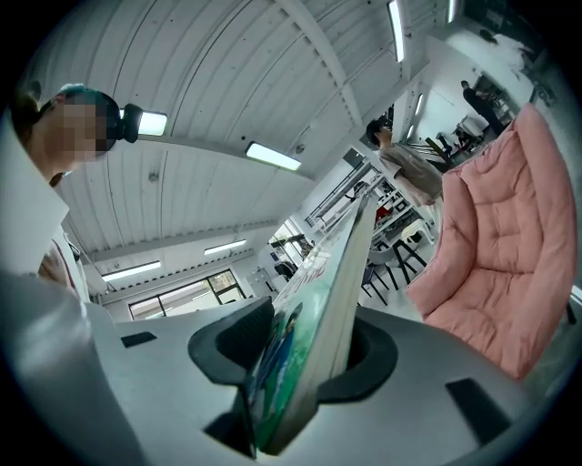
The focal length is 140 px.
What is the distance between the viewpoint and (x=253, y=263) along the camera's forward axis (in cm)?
486.8

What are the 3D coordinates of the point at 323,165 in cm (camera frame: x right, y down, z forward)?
(80.9, -175.6, 339.7)

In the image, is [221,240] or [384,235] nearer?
[384,235]

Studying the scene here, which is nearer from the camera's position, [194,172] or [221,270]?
[194,172]

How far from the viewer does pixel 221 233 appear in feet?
9.917

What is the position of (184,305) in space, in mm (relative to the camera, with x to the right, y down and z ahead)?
(-3276, 2230, 3230)

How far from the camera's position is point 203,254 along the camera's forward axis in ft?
11.212

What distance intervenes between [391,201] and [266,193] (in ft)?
8.786

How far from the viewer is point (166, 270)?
278.0 centimetres

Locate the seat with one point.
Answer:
(497, 264)

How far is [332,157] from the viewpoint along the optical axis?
3210 mm

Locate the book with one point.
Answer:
(304, 350)

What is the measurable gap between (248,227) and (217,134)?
2.561 m

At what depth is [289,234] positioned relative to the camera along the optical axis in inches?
181.27

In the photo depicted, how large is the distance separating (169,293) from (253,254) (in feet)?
10.158

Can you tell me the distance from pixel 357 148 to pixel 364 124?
70.6cm

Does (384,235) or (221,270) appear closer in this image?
(384,235)

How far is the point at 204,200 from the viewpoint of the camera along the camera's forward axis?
2.070m

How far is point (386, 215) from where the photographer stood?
2.709 meters
